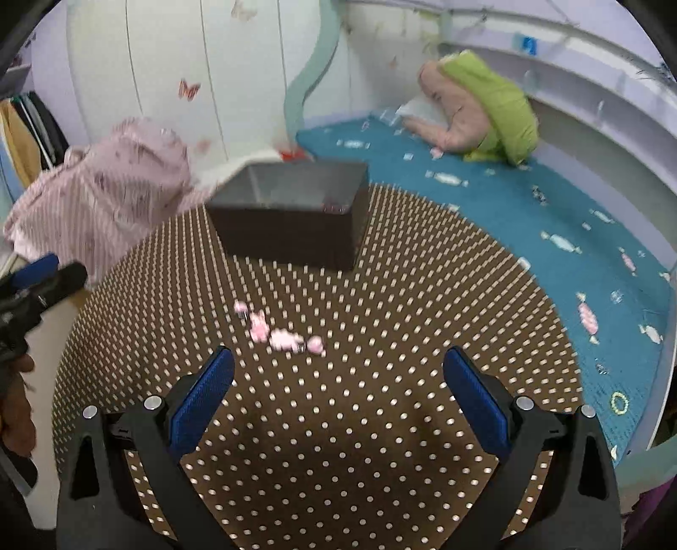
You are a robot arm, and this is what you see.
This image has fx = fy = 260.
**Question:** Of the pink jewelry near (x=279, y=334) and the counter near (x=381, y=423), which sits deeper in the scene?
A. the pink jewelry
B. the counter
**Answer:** A

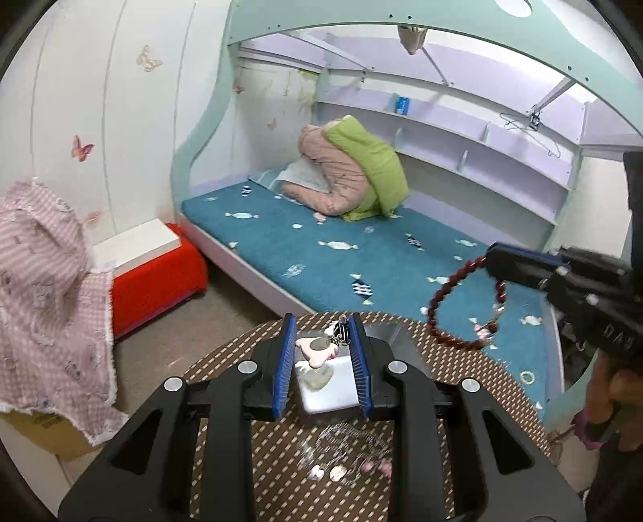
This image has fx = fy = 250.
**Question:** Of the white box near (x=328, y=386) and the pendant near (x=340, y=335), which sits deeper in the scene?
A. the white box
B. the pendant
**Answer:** A

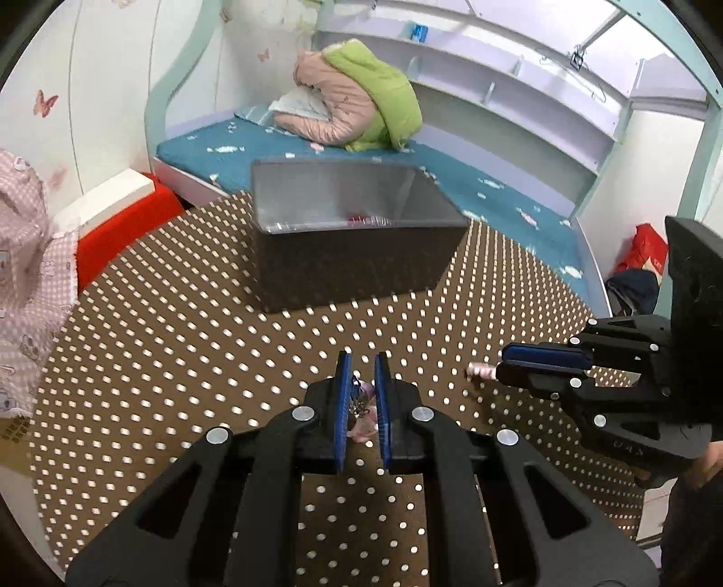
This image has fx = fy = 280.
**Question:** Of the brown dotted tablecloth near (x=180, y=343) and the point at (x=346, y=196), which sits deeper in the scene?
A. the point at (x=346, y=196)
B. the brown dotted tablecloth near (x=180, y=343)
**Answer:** A

